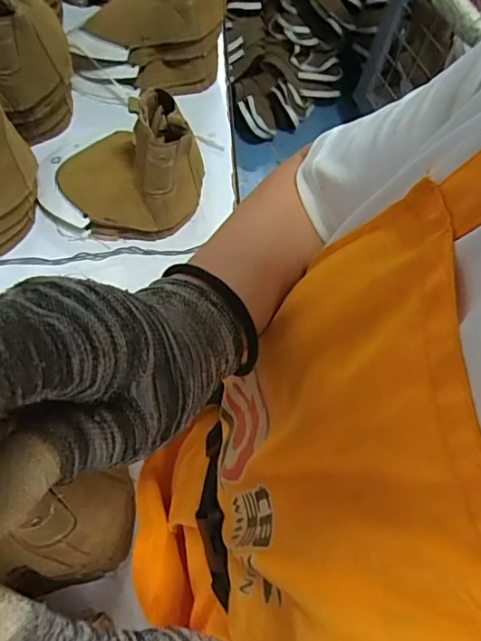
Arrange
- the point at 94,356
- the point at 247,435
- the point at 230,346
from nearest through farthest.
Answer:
the point at 94,356 → the point at 230,346 → the point at 247,435

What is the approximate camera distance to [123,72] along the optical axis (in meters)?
0.845

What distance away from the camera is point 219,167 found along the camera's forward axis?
0.822 m

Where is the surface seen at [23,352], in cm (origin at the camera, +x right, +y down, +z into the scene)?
(-5.9, 0.9, 14.0)

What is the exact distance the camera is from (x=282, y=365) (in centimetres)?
27.6

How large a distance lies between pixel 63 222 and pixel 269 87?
142.5 cm

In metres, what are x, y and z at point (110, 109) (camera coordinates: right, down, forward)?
(-0.216, -0.353, 0.857)

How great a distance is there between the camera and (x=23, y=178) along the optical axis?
679 millimetres

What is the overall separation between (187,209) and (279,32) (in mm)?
1551

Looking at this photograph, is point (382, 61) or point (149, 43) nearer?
point (149, 43)

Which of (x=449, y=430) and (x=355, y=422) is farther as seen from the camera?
(x=355, y=422)

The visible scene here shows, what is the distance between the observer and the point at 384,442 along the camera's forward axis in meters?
0.214

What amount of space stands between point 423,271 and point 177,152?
0.492 m

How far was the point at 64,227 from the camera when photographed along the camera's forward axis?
2.441ft

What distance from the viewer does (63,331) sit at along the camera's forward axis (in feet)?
0.506

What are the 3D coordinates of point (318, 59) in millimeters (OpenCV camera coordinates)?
(292, -979, 1936)

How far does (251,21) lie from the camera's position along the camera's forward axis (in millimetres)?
1866

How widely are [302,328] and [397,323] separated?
6.0 cm

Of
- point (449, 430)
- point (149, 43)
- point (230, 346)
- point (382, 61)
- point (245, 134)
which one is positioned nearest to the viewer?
point (449, 430)

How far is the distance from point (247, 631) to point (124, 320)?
21.0 centimetres

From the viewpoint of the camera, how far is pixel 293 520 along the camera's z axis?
0.837 feet

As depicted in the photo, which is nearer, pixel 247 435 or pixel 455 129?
pixel 455 129

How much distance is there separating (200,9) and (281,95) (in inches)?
48.37
